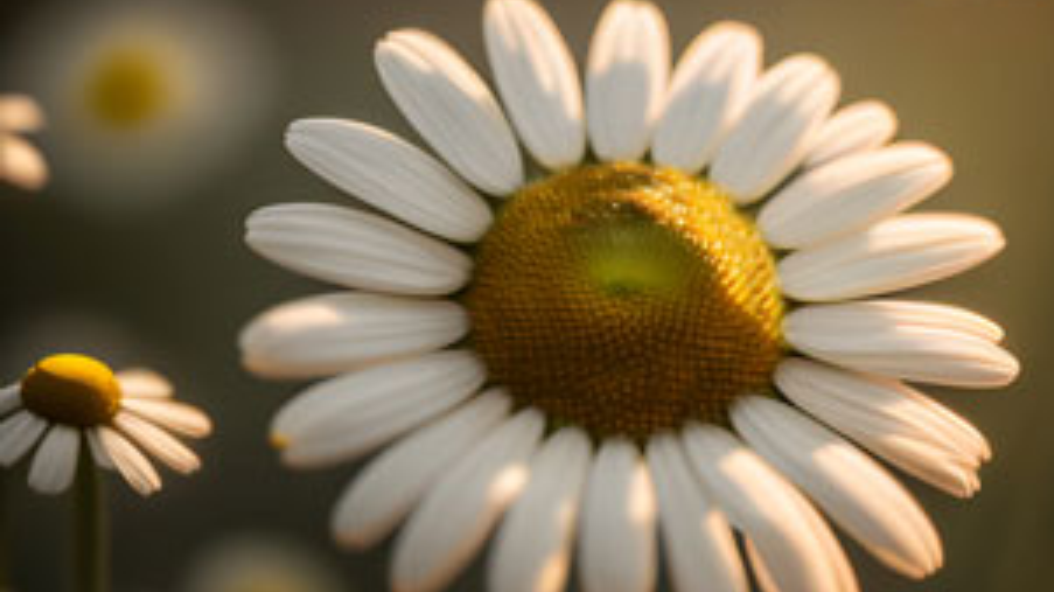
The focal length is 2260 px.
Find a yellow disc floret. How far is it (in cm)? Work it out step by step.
Position in the image: (625, 299)
Endpoints: (474, 278), (779, 324)
Apparent span = √((779 - 474)² + (324 - 278)²) = 308 px
Actual span ≈ 1.7 cm
Distance from the camera = focal length · actual span / apparent span = 2260 · 1.7 / 308 = 12.5 cm
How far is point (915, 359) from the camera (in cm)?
12.1
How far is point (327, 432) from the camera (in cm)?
11.0
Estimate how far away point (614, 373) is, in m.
0.120
